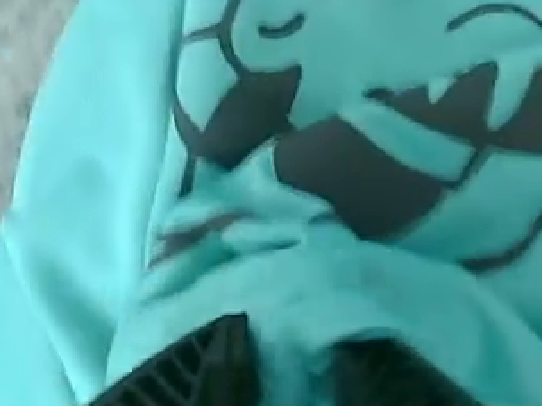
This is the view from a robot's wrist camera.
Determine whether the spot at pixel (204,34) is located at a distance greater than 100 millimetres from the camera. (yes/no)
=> yes
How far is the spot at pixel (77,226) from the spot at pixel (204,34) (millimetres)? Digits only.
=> 52
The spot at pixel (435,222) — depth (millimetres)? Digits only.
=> 156
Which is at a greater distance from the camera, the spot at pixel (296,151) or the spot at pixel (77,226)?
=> spot at pixel (77,226)
